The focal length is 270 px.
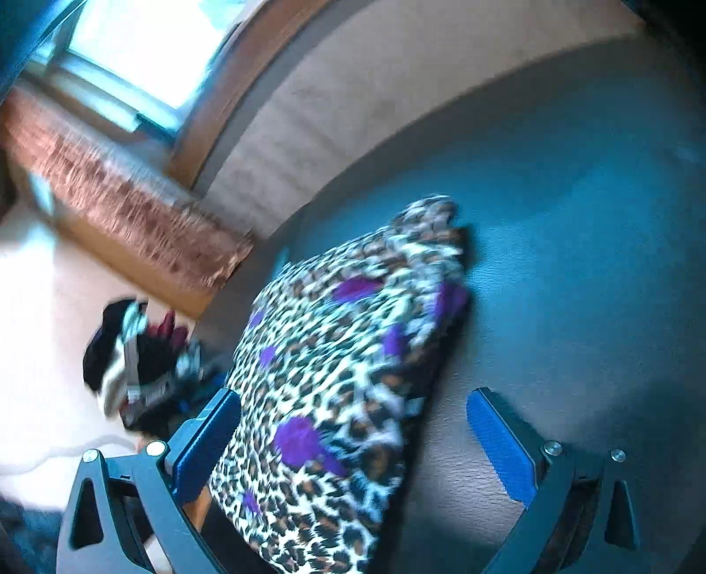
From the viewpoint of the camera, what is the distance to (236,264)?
893 mm

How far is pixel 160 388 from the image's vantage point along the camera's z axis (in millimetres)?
245
